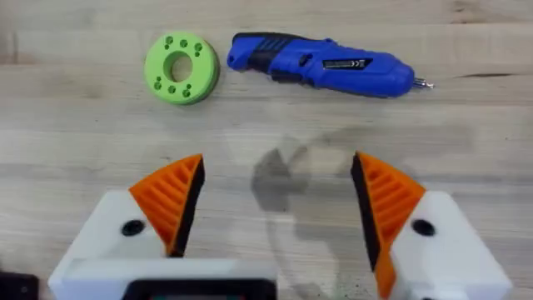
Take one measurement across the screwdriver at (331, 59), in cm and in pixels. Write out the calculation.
Actual size ≈ 4.9 cm
Opposite edges: (327, 87), (334, 41)
Size in pixels = √((334 − 327)² + (87 − 41)²) = 47 px
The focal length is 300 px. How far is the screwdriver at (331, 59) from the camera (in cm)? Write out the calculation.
Depth = focal length × actual size / size in pixels = 300 × 4.9 / 47 = 31.3 cm
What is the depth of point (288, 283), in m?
0.364
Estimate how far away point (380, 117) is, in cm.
35.0
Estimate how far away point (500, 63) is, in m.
0.332
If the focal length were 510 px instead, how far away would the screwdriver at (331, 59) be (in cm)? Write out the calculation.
Depth = focal length × actual size / size in pixels = 510 × 4.9 / 47 = 53.2 cm
